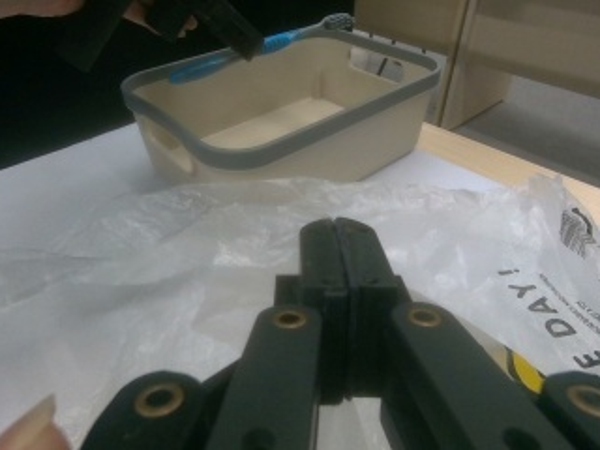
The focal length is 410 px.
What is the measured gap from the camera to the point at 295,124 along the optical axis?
1.592 feet

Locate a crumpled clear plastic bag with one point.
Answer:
(182, 225)

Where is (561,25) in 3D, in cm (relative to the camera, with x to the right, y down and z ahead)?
(84.7, -64.7, 131.5)

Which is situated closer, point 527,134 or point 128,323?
point 128,323

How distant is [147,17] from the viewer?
0.999 feet

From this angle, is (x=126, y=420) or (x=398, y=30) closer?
(x=126, y=420)

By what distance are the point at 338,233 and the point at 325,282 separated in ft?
0.09

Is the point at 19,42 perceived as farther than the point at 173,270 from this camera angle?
Yes

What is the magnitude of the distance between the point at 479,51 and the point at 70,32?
63.58 inches

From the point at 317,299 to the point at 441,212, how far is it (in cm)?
28.2

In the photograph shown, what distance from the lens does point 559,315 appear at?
26.1cm

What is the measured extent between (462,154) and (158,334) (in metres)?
0.37

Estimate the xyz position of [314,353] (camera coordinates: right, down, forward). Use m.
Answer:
(0.002, 0.020, 0.062)

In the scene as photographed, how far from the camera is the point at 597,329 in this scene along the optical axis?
250 millimetres

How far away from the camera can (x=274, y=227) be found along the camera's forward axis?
0.33 m

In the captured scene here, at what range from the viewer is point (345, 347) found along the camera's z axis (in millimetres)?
80

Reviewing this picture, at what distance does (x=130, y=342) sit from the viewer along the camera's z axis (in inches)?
10.52

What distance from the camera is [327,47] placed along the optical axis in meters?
0.50
